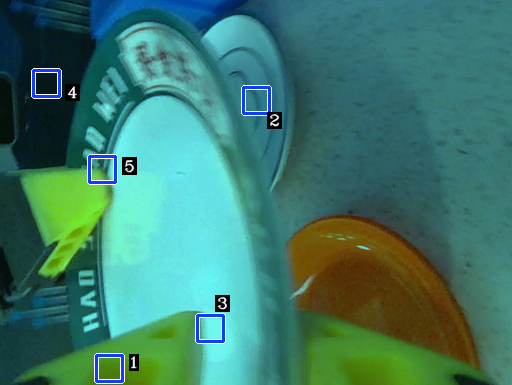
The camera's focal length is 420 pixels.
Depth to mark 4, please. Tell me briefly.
Looks like 71.6 cm.
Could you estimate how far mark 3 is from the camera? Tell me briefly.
Maybe 13.2 cm.
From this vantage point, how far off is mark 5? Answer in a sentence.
It's about 19.2 cm away.
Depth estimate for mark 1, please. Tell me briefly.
Around 7.1 cm.
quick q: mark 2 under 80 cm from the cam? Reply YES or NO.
YES
